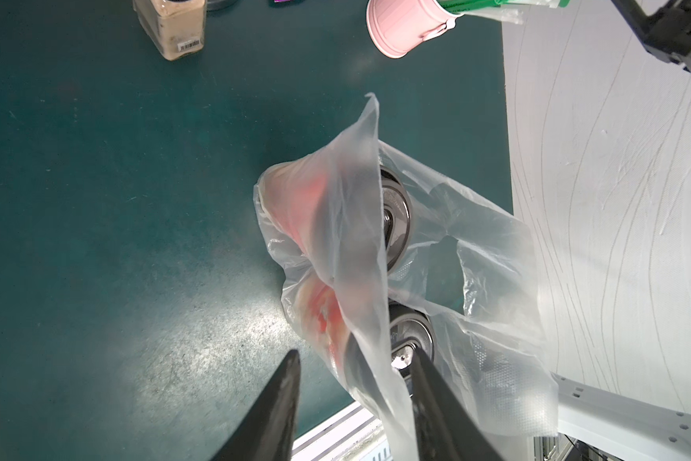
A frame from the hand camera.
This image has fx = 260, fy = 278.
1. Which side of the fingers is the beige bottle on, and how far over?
14.1 cm left.
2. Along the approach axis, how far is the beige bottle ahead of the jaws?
18.6 cm.
